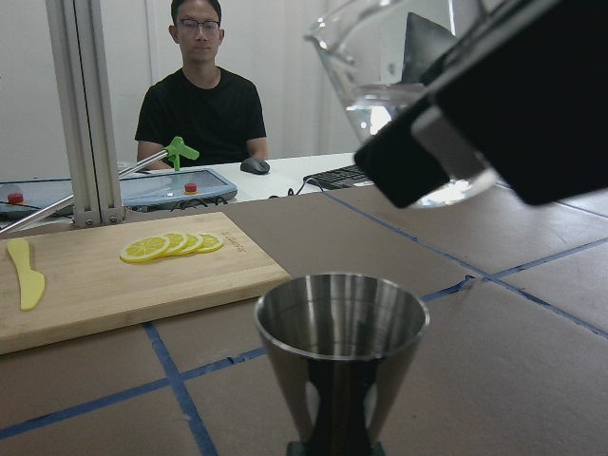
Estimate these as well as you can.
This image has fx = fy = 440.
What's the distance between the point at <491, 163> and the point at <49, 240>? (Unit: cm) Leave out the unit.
59.5
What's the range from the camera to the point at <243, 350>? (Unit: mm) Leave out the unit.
399
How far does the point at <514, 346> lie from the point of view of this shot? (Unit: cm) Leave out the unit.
42.1
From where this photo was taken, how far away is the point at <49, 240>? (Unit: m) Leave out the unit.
0.555
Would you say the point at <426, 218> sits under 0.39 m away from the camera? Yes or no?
no
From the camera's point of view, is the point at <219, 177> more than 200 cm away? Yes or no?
no
